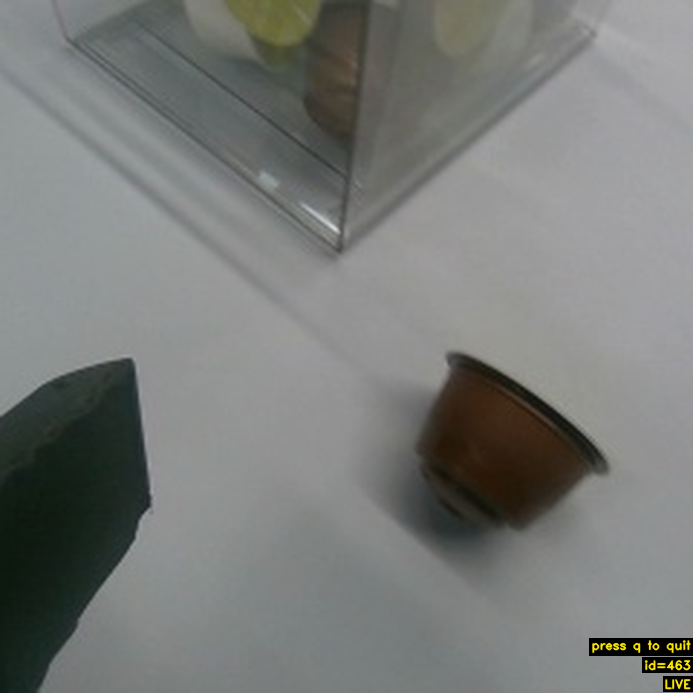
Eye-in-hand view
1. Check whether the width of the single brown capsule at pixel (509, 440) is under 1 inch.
No.
